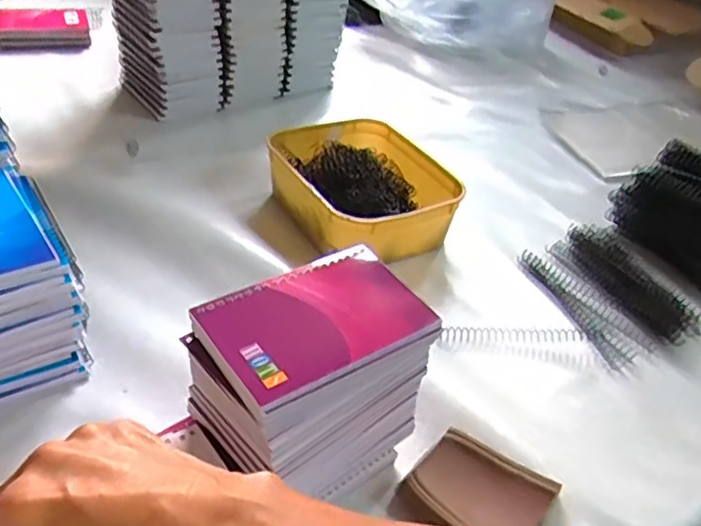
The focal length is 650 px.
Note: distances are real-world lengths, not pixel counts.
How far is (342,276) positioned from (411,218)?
0.238 metres

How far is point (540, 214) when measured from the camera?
31.08 inches

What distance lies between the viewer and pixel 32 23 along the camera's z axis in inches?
40.62

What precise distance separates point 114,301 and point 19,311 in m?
0.133

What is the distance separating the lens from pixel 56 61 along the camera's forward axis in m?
0.988

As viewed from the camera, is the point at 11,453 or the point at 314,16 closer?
the point at 11,453

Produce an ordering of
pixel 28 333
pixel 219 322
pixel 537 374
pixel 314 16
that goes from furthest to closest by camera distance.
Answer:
pixel 314 16, pixel 537 374, pixel 28 333, pixel 219 322

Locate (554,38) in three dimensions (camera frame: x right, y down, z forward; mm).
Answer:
(387, -428, 1248)

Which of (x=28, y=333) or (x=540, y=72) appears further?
(x=540, y=72)

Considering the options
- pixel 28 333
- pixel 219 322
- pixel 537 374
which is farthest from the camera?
pixel 537 374

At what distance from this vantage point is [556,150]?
92.9 centimetres

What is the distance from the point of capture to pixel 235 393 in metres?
0.353

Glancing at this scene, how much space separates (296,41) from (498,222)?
40.2cm

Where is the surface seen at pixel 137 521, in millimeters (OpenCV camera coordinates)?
(-80, 97, 242)

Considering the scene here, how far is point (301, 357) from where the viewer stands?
356mm

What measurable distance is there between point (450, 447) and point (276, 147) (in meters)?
0.394

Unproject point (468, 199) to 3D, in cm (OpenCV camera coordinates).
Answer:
(14.8, -8.0, 82.1)

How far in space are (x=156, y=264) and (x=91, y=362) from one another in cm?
13.3

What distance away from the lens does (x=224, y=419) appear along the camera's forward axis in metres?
0.373

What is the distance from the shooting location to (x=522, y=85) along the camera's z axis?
3.702 feet

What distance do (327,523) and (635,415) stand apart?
0.367m

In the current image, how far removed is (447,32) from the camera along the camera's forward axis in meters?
1.117

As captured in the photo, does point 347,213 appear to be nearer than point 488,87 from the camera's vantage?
Yes
